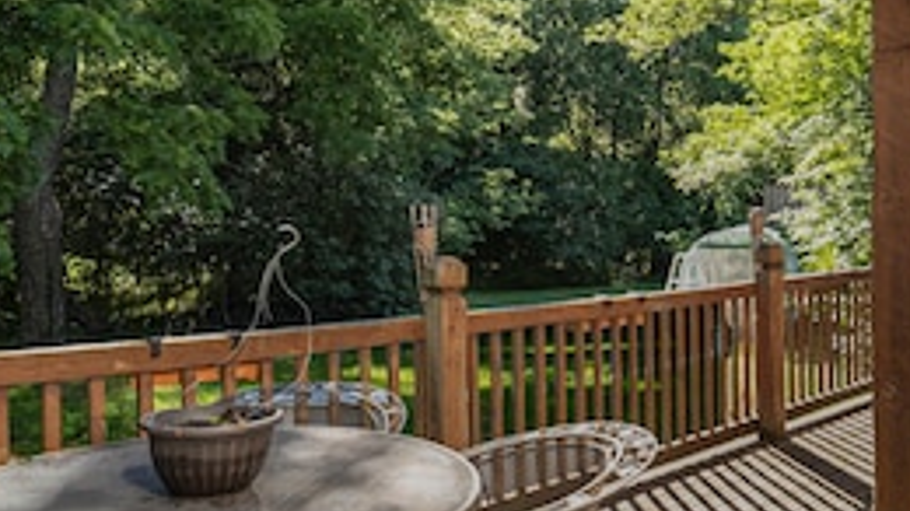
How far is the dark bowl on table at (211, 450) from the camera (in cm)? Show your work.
Edges: (141, 424), (280, 423)
Actual size ≈ 31.4 cm
Size in pixels = √((280 − 141)² + (424 − 423)²) = 139 px
Focal length ≈ 950 px
Depth = focal length × actual size / size in pixels = 950 × 31.4 / 139 = 214.6 cm
